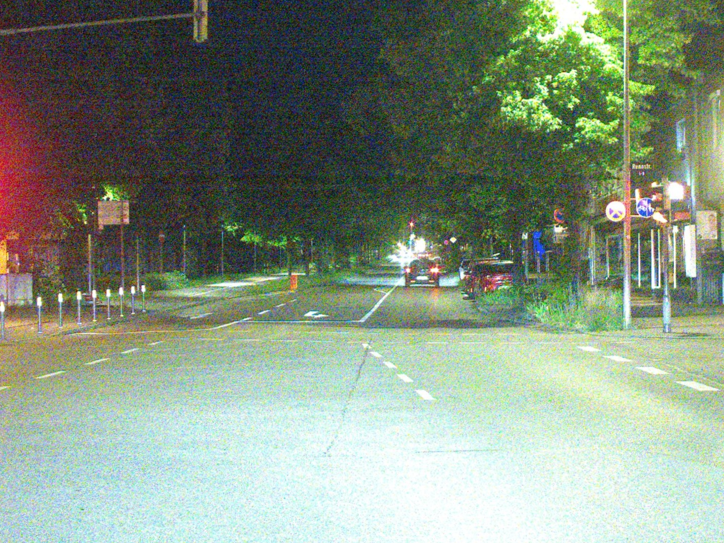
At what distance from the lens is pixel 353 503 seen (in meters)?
10.7

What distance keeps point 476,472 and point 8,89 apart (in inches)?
1905

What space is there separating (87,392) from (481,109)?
2288 cm

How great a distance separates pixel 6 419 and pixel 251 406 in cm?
270

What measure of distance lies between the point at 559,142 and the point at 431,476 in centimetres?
2874

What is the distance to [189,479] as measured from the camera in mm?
11785

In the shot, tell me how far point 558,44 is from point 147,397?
2164 cm

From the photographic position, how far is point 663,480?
12.0 m

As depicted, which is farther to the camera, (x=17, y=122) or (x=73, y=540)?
(x=17, y=122)

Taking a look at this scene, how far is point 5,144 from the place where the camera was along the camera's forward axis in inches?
2251

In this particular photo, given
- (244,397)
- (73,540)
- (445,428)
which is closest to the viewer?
(73,540)

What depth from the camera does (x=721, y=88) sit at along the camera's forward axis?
168 ft

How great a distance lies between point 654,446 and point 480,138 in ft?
88.8

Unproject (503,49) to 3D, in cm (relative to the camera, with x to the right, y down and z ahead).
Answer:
(330, -513, 4023)

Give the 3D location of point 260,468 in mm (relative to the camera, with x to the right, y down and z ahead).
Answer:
(-733, 1412, 12476)

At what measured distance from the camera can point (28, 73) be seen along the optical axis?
59584 mm

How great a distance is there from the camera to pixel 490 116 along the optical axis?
40928mm

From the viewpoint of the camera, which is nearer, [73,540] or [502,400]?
[73,540]

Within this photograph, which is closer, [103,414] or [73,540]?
[73,540]

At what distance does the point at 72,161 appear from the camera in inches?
2283

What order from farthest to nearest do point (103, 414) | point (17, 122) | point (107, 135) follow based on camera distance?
point (107, 135) → point (17, 122) → point (103, 414)

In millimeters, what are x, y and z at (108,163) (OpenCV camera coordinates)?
(-8687, -3683, 59355)

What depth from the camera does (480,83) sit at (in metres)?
40.7
